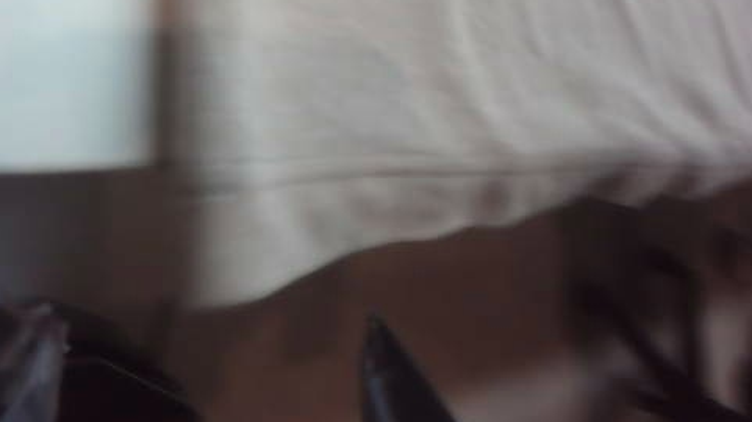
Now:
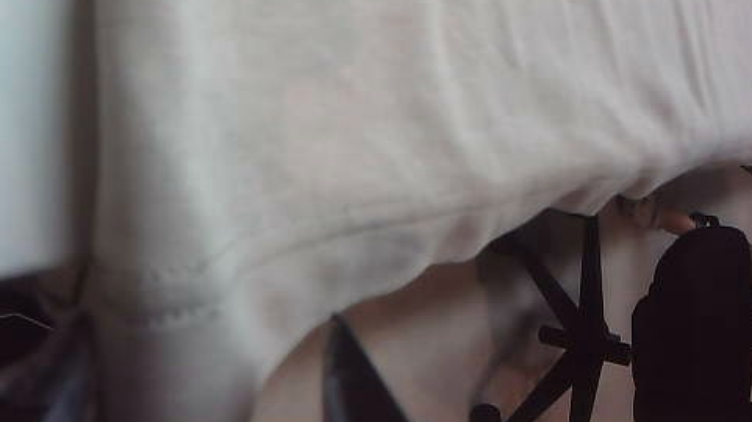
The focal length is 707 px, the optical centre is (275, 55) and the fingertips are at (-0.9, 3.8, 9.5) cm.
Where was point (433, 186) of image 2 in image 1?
[460, 147]
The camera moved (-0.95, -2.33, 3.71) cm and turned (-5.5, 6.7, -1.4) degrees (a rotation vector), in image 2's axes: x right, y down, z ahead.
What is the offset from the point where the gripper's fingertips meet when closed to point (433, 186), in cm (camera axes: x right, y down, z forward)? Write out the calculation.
Match in image 1: (460, 147)
Lens distortion: small
With the camera's turn undone = (460, 147) rotated by (5.5, -6.7, 1.4) degrees = (371, 81)
Shift in y = 81 - 186 = -105 px
Pixels from centre = 81 - 55 = 26 px
Depth = (focal length * move down - pixels from centre * move ahead) / shift = (707 * (-2.33) - 26 * 3.71) / (-105) = (-1647.31 - 96.46) / (-105) = -1743.77 / (-105) = 16.6 cm
Right of the camera = (x - centre x) * depth / focal length = (433 - 275) * 16.6 / 707 = 3.7 cm
Down from the camera = (y - centre y) * depth / focal length = (186 - 55) * 16.6 / 707 = 3.1 cm
Offset = (right, down, depth) - fingertips = (3.7, 3.1, 16.6) - (-0.9, 3.8, 9.5) = (4.6, -0.7, 7.1) cm
Is that point where the fingertips would close? no
